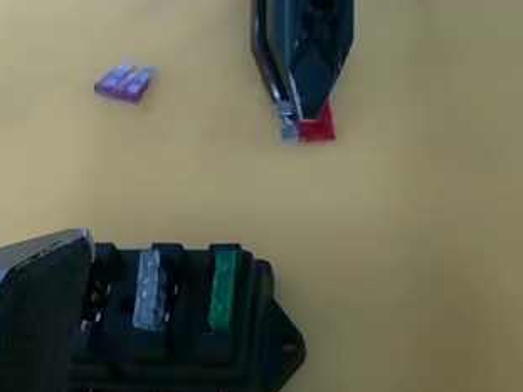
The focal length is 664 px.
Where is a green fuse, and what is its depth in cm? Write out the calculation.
Position in the image: (224, 286)
Edge pixels: (219, 333), (226, 249)
Size in pixels = sqrt((226 - 219)**2 + (333 - 249)**2) = 84 px
True size ~ 2.1 cm
Distance = focal length * true size / size in pixels = 664 * 2.1 / 84 = 16.6 cm
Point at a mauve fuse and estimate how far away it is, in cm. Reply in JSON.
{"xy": [127, 86], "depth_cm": 24.6}
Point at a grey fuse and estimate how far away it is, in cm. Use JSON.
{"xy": [154, 289], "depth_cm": 15.9}
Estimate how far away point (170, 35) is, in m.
0.267
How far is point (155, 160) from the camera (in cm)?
23.1
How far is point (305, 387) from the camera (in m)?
0.175
